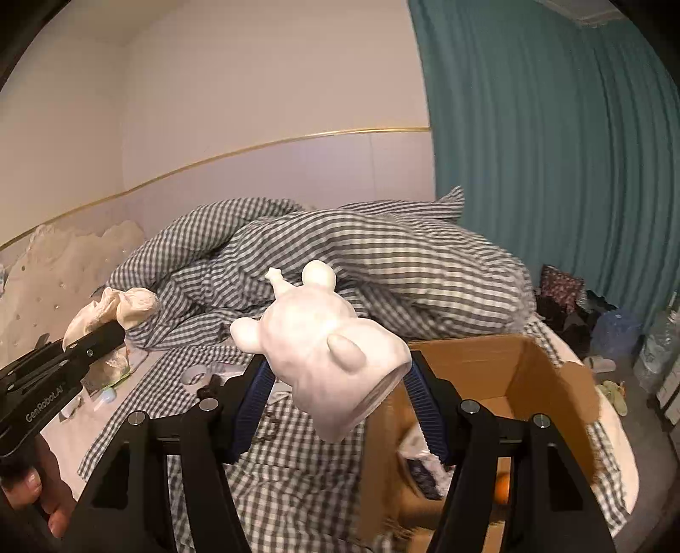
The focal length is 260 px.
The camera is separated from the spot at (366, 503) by 22.4 centimetres.
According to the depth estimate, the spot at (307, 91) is 110.8 centimetres from the camera.
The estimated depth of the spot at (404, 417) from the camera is 41.3 centimetres.
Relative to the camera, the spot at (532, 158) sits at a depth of 119.7 centimetres.
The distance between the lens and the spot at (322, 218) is 51.5 centimetres.
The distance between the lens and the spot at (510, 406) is 38.0 centimetres.
